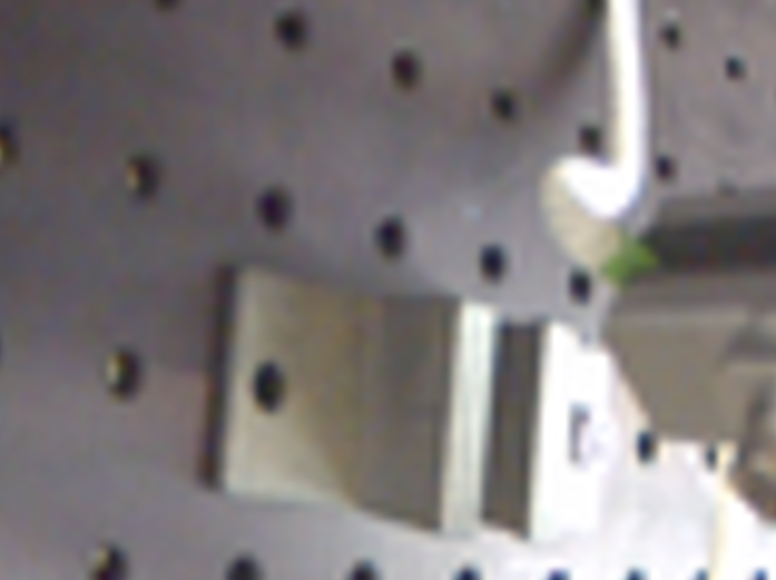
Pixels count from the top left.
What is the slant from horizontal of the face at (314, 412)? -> 1 deg
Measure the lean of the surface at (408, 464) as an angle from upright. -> 0 deg
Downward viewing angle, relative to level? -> 57 deg
